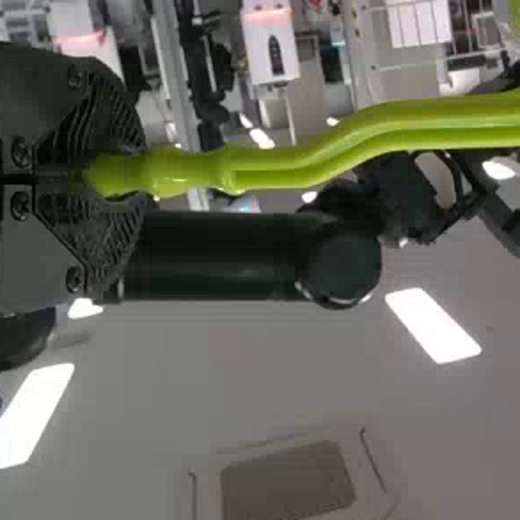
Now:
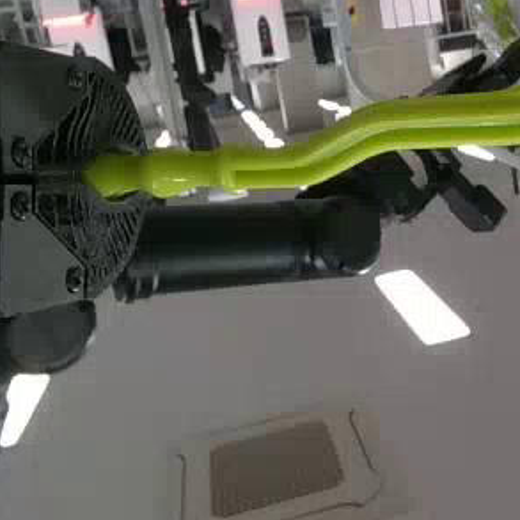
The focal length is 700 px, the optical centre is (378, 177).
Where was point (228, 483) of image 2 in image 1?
[239, 502]
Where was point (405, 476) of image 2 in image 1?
[418, 496]
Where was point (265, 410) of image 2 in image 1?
[276, 429]
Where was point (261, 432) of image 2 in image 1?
[272, 450]
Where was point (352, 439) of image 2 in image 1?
[364, 458]
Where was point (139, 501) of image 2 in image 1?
out of view
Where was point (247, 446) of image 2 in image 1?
[258, 465]
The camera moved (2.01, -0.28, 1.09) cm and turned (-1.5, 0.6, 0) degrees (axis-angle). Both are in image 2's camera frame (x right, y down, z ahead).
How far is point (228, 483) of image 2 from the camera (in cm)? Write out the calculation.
Match in image 1: (239, 502)
Lens distortion: small
Corrected for the turn = (239, 502) rotated by (1.5, -0.6, 0) degrees = (233, 481)
Parallax in x = 233 - 228 = 5 px, too small to triangulate
Depth ≈ 290.1 cm
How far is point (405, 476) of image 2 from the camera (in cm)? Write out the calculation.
Match in image 1: (418, 496)
Lens distortion: small
Corrected for the turn = (418, 496) rotated by (1.5, -0.6, 0) degrees = (410, 474)
Parallax in x = 410 - 405 = 5 px, too small to triangulate
Depth ≈ 280.0 cm
